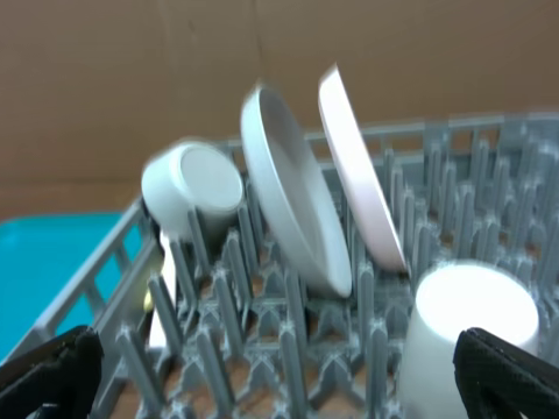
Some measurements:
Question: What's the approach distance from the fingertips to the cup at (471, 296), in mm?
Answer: Still 88 mm.

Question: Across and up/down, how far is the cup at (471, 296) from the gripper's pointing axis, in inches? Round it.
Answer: It's 4 in right and 2 in down in the gripper's frame.

